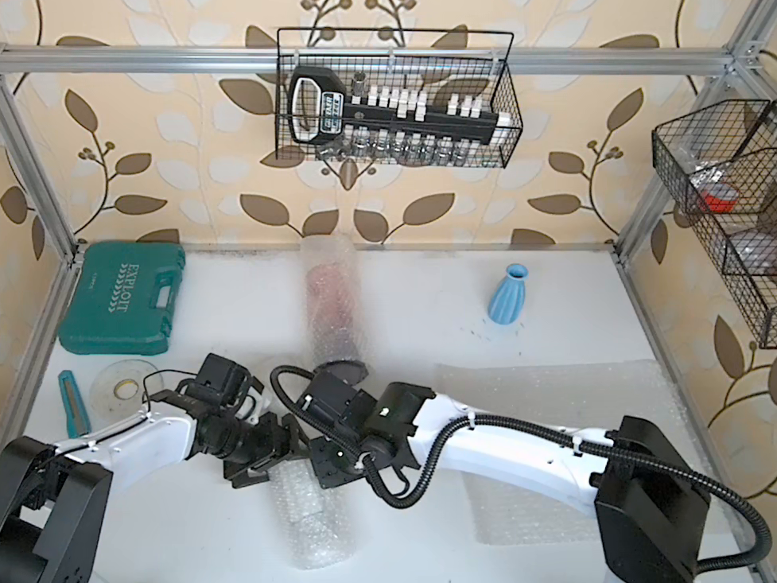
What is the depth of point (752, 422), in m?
0.92
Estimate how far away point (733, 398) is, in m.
0.96
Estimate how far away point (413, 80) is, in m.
0.95
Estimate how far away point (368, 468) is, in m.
0.59
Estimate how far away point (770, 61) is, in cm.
88.0
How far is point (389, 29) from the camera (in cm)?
91.0
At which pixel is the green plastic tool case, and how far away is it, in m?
(122, 297), 1.083 m
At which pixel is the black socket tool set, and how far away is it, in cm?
(386, 122), 84.6 cm
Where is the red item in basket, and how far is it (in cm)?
(706, 201), 82.7 cm
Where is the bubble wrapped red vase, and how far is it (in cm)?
(332, 271), 105.9 cm
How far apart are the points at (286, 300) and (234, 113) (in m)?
0.35
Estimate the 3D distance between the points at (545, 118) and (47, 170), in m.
0.93
